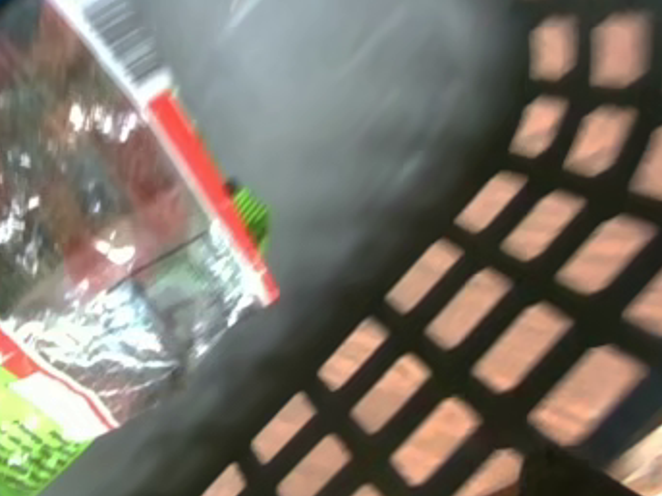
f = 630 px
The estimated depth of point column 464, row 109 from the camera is 269 mm.
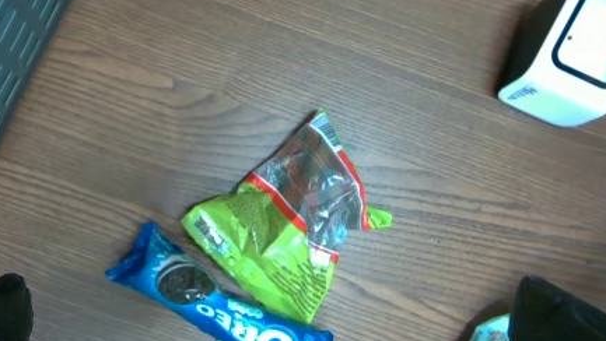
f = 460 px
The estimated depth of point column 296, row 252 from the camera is 385 mm.
